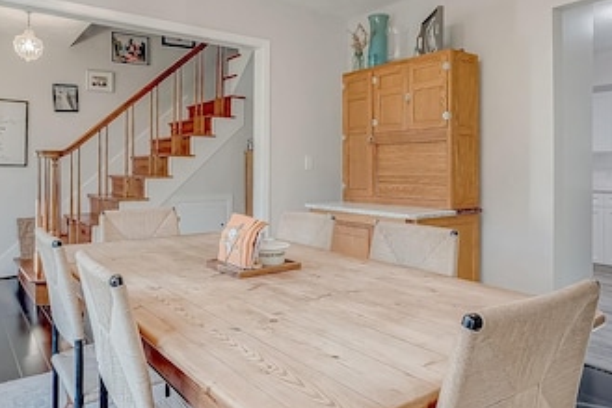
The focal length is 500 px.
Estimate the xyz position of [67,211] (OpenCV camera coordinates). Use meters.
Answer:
(-2.60, 0.06, 5.42)

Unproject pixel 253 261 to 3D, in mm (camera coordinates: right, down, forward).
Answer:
(-201, 215, 1937)

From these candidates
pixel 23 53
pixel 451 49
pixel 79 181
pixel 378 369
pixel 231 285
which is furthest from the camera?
pixel 79 181

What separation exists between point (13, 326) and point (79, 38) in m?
3.24

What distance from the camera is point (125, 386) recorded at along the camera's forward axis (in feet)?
4.07

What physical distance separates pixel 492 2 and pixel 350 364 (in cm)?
316

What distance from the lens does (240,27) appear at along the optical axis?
3858 mm

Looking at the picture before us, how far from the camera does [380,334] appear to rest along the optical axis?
127cm

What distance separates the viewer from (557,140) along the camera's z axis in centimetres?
314

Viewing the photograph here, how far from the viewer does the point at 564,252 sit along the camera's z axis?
3.26 metres

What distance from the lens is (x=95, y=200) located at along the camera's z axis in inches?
201

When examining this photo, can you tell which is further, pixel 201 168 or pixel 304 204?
pixel 201 168

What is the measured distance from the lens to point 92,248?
94.9 inches

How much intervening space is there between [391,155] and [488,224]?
2.89 feet

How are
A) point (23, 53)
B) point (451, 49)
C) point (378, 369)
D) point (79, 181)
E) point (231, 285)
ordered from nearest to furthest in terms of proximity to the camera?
point (378, 369) → point (231, 285) → point (451, 49) → point (23, 53) → point (79, 181)

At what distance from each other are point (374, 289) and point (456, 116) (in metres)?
2.08

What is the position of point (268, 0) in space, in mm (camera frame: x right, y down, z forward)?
(-310, -1696, 4003)

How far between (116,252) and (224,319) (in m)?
1.14

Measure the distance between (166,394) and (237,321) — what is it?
0.81 metres

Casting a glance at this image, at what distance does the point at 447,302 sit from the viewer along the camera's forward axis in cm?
152

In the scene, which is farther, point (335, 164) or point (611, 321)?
point (335, 164)

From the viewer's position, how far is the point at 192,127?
17.6 ft

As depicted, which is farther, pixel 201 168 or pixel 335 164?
pixel 201 168
